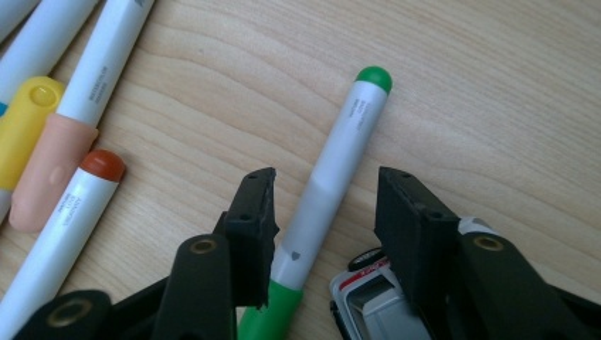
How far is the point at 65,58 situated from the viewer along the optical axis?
0.14m

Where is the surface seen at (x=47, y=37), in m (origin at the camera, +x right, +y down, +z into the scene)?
(-0.105, -0.055, 0.128)

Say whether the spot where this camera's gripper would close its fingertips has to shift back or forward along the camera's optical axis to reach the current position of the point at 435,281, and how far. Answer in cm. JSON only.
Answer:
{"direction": "back", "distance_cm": 4.2}

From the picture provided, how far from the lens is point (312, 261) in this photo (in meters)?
0.11

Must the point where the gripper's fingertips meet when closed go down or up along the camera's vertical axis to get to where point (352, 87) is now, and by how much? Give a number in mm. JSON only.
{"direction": "up", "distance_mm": 39}

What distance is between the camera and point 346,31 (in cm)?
13.4

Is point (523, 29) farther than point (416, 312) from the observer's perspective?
Yes

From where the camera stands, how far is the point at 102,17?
126 mm

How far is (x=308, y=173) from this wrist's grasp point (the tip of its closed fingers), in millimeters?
15

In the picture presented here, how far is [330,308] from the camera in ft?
0.36

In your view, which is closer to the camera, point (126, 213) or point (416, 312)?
point (416, 312)

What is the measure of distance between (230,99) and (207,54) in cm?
2.4

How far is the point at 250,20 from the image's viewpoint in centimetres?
13.7

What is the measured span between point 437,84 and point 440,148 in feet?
0.09

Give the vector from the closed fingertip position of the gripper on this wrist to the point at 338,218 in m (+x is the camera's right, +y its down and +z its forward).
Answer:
(0.006, 0.013, 0.011)

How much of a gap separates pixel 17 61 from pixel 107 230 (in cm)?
7.7

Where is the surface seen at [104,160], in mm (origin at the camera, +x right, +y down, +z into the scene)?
(-76, -4, 119)

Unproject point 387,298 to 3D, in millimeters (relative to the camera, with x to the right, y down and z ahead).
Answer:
(21, 31, 74)

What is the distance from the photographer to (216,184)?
5.01 inches

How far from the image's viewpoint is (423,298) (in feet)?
0.23

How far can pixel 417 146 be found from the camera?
0.13 metres

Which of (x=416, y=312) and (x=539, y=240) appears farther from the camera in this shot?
(x=539, y=240)

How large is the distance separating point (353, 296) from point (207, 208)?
67 mm

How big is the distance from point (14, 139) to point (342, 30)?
13.9cm

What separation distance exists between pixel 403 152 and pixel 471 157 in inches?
1.08
